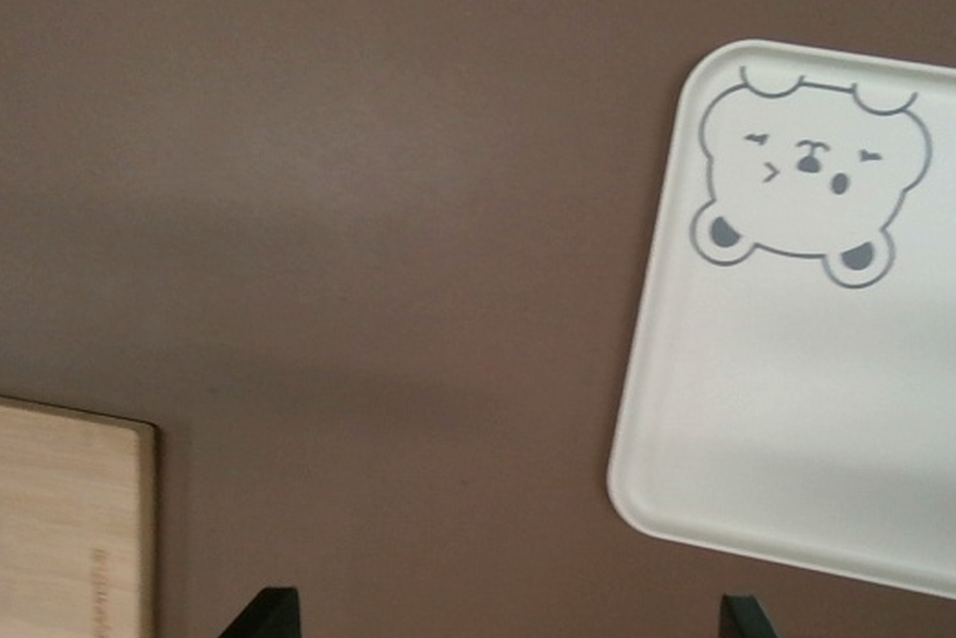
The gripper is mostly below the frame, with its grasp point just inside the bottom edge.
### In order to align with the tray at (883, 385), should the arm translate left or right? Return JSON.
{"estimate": "right"}

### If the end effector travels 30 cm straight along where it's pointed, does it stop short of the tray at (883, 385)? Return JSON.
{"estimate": false}

